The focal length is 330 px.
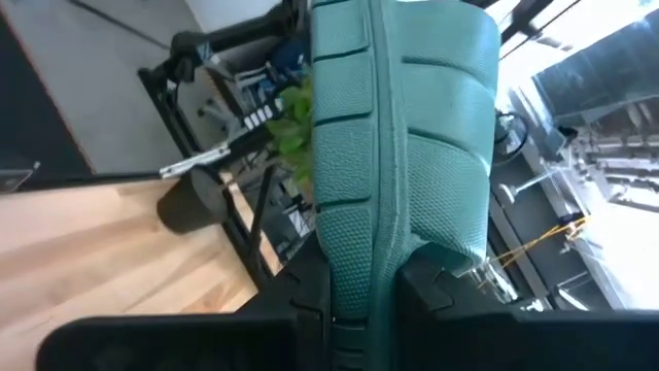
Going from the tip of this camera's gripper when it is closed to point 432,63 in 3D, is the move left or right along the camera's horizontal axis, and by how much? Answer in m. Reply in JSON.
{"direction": "right", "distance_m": 0.021}

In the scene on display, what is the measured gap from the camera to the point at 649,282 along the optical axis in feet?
11.531

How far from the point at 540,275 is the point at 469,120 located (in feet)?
18.145

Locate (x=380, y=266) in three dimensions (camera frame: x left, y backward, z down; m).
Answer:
(-0.013, -0.084, 0.021)

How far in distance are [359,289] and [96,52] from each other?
2738mm

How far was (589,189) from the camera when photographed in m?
3.571

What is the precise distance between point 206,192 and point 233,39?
0.391 metres

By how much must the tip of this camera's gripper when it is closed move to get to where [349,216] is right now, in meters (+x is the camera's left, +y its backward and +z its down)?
(0.005, 0.021, -0.010)

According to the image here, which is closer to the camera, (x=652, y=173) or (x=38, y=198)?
(x=38, y=198)

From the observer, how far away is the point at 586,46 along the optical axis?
8.892 ft

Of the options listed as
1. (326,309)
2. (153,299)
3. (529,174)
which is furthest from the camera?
(529,174)

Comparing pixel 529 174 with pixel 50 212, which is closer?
pixel 50 212

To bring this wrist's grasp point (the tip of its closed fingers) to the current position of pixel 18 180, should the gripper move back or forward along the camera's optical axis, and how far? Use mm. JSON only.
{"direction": "forward", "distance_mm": 258}

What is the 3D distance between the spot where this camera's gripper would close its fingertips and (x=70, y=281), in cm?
44.0

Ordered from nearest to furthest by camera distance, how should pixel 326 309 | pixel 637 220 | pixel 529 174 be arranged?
pixel 326 309 < pixel 637 220 < pixel 529 174

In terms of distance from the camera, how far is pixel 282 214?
2905 millimetres

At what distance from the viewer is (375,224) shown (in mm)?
88

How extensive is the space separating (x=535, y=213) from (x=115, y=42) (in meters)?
5.014

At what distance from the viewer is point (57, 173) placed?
0.455 meters

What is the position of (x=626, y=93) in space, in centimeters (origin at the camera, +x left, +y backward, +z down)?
(-238.4, -264.3, -71.2)

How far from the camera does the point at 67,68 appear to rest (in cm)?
186.4

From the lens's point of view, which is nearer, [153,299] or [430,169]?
[430,169]

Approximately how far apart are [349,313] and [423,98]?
6.3 cm

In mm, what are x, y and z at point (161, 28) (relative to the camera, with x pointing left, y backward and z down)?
(1648, -3305, -1533)

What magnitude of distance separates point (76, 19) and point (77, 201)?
241.6 cm

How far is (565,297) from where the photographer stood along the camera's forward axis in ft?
14.844

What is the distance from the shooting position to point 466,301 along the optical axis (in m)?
0.063
